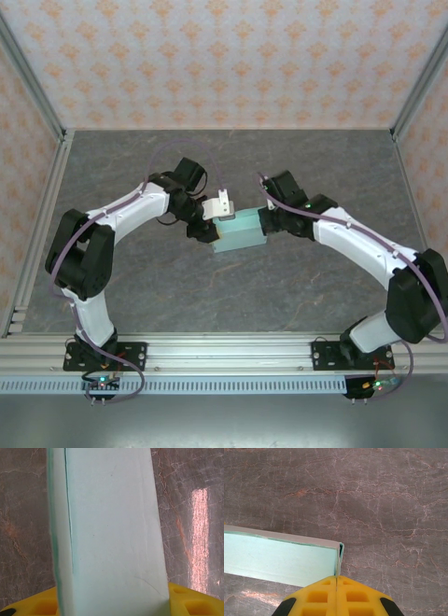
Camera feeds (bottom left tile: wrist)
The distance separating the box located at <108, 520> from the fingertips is 2in.
